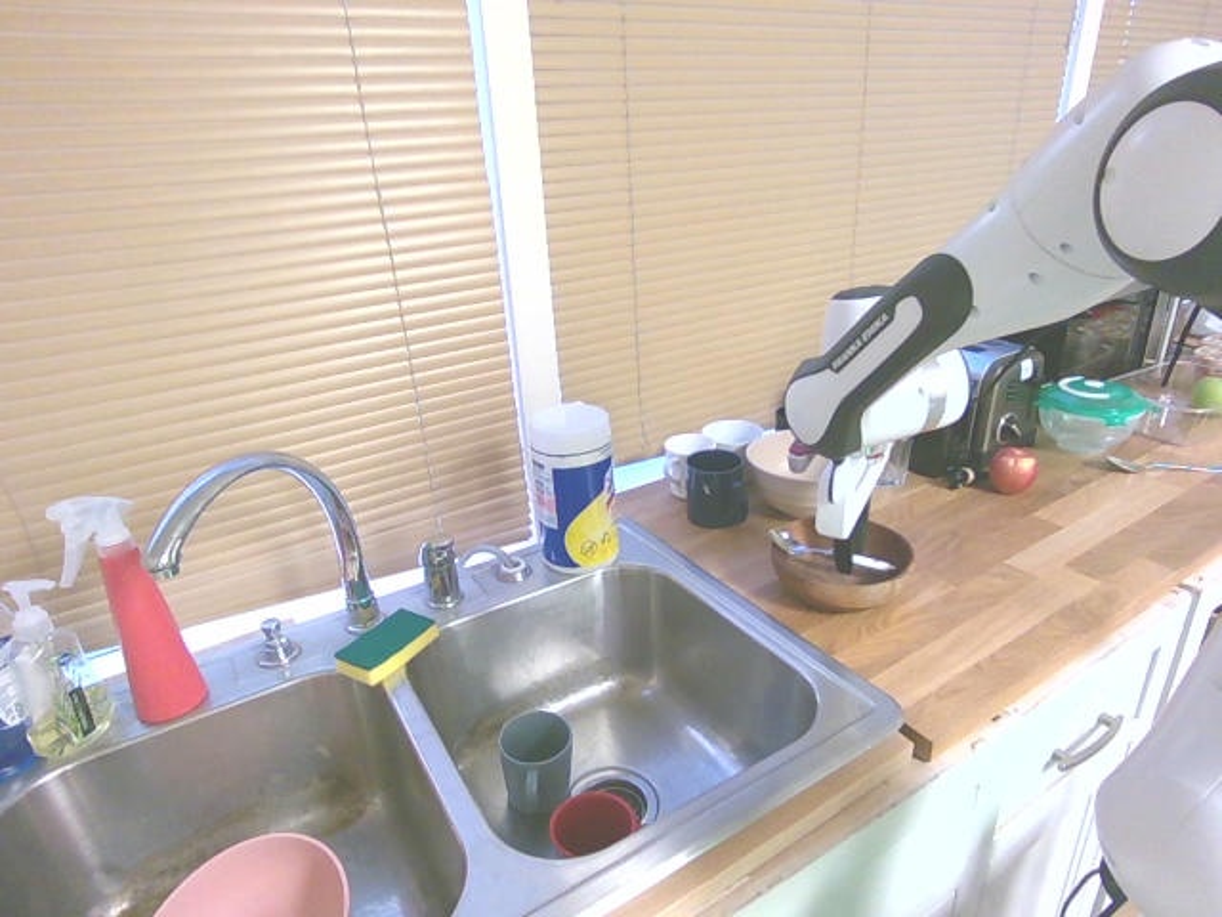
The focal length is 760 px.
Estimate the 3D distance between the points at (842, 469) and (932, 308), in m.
0.289
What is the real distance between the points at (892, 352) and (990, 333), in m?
0.071
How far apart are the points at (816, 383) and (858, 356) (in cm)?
6.2
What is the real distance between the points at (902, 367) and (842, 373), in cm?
6.4
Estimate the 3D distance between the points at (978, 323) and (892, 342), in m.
0.067
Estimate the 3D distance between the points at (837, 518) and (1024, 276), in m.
0.358
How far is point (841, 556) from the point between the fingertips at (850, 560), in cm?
4.7
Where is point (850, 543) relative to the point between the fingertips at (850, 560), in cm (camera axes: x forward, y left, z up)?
-6.1, 1.9, 2.8
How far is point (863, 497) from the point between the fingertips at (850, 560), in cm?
11.7
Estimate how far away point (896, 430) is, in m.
0.710
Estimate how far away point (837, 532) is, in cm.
82.4
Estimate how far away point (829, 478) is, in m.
0.796
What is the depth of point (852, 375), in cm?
64.8
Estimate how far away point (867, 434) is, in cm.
69.9
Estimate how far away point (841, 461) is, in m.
0.806
